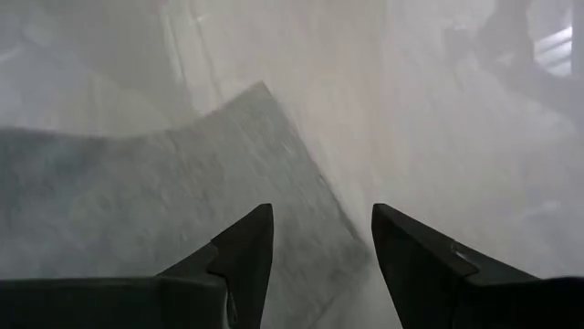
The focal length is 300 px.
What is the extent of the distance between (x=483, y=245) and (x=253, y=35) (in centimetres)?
16.7

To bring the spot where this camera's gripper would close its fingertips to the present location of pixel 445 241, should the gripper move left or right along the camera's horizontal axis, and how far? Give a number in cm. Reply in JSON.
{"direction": "right", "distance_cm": 2.8}

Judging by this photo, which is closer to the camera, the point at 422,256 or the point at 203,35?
the point at 422,256

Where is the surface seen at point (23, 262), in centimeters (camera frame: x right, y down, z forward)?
(-14.2, 4.9, 15.3)

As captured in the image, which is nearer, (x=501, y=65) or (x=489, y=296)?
(x=489, y=296)

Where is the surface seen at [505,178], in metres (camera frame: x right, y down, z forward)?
(0.085, 0.004, 0.118)

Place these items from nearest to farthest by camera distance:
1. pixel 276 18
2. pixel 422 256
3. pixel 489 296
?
pixel 489 296 → pixel 422 256 → pixel 276 18

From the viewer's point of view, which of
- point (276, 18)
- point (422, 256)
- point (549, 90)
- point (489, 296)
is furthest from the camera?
point (276, 18)

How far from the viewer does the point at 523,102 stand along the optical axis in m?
0.13

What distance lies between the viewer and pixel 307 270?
0.398 ft

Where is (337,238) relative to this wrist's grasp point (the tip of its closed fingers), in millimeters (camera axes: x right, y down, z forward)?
(8, 10, 14)

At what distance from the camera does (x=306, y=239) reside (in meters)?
0.13

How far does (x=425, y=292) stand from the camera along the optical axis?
0.07 m

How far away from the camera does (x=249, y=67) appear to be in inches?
6.90

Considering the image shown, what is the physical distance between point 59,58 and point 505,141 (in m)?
0.29

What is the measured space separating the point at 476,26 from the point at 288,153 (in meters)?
0.12

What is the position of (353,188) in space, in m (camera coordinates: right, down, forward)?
(0.026, 0.009, 0.131)

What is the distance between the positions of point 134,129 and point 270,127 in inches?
3.35

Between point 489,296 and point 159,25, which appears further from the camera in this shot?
point 159,25

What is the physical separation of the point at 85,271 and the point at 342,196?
0.427ft

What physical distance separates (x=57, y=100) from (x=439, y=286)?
0.25 meters

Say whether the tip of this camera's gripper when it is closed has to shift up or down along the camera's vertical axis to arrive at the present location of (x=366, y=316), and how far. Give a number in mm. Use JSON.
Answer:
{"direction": "down", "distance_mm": 36}

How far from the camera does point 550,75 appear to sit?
0.430 feet

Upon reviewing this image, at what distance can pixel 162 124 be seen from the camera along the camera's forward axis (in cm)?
17.1

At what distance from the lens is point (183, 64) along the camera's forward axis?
18.9cm

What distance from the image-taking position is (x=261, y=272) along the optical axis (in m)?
0.09

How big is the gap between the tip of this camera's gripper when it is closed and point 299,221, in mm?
23
